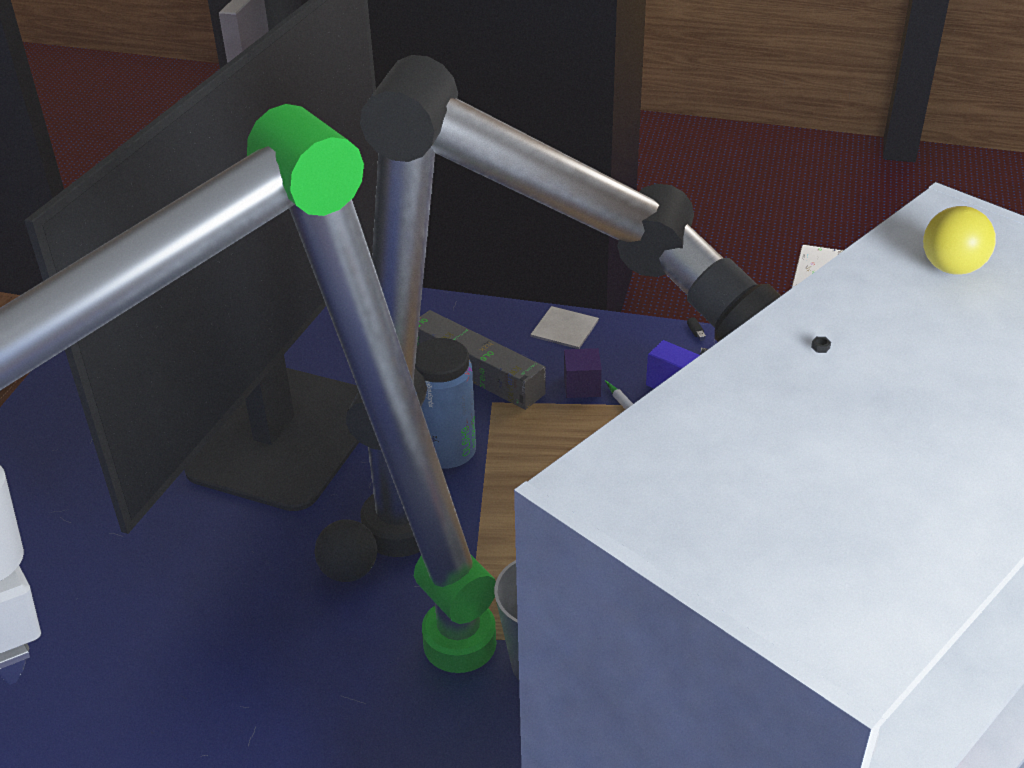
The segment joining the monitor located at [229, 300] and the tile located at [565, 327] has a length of 0.51m.
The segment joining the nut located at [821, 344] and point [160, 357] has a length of 0.70m.
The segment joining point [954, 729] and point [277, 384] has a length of 0.92m.
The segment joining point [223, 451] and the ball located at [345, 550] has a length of 0.27m.
